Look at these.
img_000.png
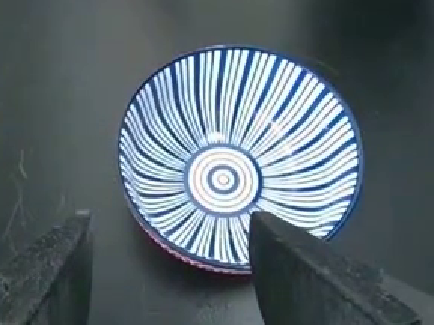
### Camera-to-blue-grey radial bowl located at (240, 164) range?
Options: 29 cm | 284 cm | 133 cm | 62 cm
29 cm

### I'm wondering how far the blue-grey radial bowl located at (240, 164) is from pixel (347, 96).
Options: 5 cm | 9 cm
9 cm

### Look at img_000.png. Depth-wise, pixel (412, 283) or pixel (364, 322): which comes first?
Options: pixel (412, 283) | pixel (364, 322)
pixel (364, 322)

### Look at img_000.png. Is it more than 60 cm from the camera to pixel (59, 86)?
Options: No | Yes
No

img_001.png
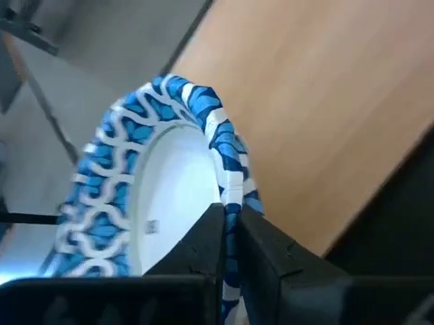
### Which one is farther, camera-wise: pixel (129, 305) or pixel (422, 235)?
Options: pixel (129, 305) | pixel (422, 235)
pixel (422, 235)

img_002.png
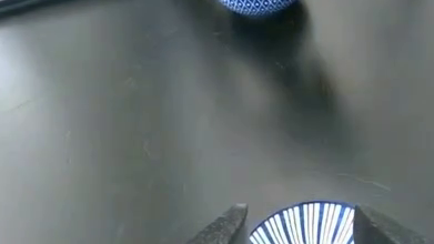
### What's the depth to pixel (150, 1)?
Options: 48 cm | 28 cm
48 cm

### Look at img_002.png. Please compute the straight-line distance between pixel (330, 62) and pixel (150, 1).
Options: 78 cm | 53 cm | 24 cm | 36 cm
24 cm

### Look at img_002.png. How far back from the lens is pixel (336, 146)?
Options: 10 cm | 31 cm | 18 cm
31 cm

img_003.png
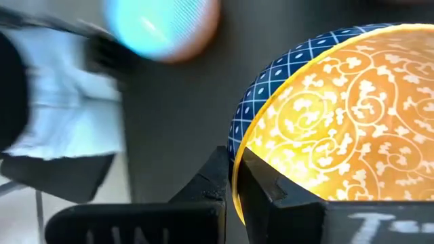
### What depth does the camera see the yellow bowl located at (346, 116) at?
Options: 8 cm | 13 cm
13 cm

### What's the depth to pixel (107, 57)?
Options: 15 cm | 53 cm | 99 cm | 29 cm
29 cm

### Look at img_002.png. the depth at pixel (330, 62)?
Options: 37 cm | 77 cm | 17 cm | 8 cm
37 cm

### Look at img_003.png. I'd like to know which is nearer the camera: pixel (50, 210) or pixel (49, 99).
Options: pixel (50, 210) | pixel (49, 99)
pixel (49, 99)

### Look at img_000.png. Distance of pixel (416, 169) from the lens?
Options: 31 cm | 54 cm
31 cm

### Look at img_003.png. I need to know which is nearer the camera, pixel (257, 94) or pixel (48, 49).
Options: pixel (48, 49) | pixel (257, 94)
pixel (257, 94)

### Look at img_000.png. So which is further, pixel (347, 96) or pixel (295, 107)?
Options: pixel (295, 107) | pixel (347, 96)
pixel (347, 96)

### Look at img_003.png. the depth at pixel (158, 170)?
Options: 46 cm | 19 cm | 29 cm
29 cm

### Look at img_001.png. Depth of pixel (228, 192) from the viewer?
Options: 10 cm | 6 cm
10 cm

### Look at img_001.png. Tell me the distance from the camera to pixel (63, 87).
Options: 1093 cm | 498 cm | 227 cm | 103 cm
227 cm

